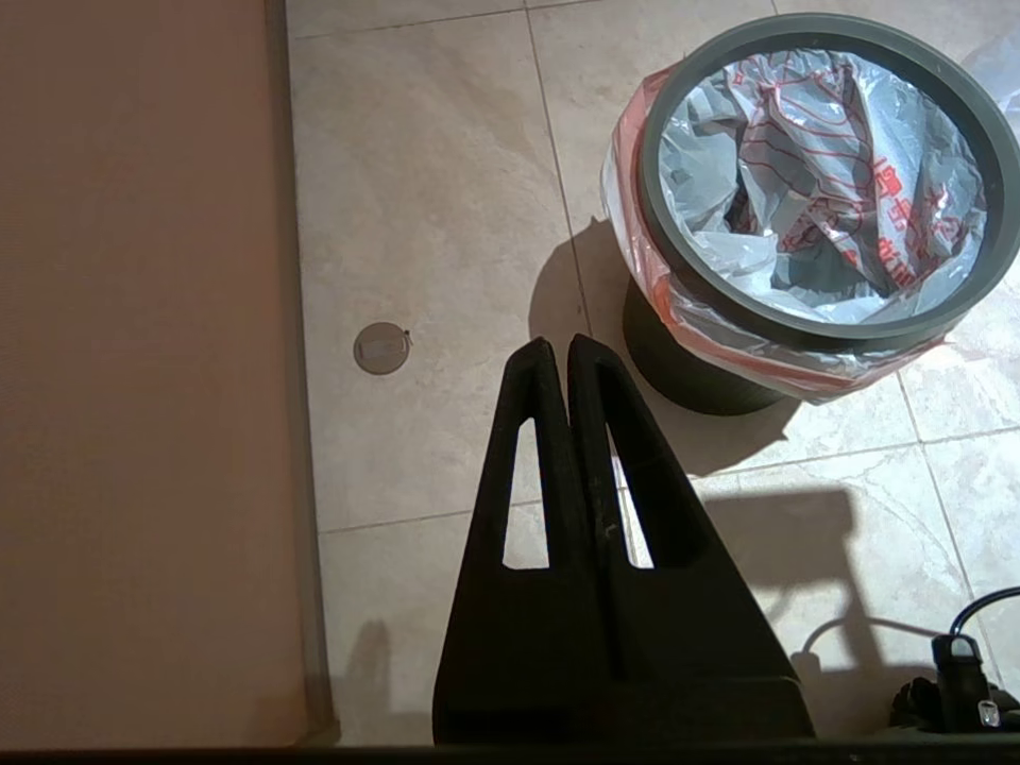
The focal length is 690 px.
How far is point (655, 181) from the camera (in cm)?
45.3
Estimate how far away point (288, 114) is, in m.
0.818
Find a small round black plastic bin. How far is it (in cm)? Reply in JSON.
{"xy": [699, 386], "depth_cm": 63.9}
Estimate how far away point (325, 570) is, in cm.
67.3
